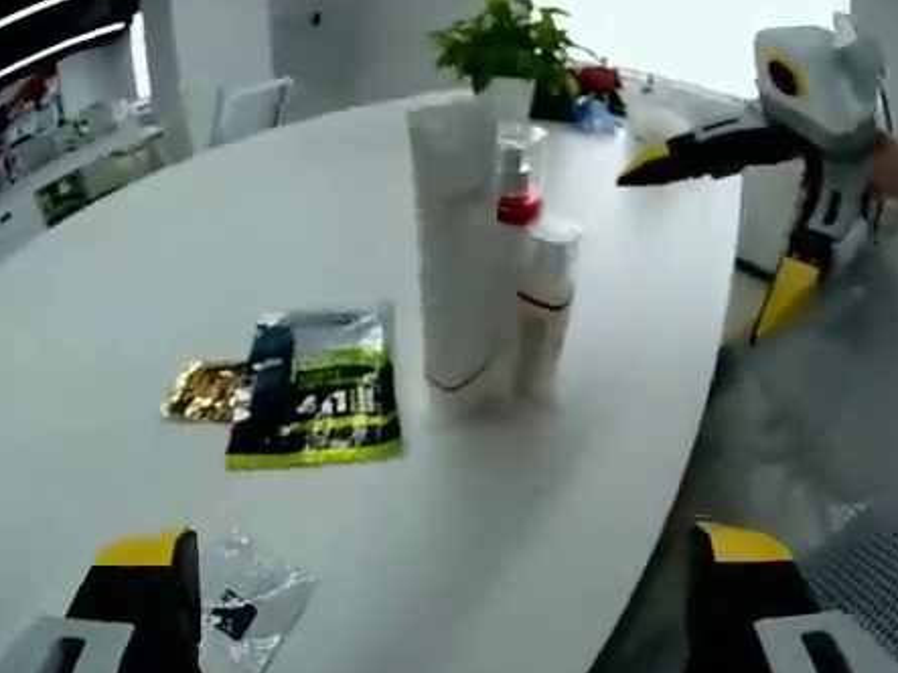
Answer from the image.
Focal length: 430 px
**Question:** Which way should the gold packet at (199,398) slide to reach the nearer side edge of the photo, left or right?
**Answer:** Left

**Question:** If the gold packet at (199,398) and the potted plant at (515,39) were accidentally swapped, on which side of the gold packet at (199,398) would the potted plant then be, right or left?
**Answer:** Left

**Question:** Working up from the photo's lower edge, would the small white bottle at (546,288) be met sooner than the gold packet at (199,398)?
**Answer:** No

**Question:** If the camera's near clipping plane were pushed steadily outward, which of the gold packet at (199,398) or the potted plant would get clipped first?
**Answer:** The gold packet

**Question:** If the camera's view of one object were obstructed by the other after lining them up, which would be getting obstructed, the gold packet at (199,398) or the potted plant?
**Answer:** The potted plant

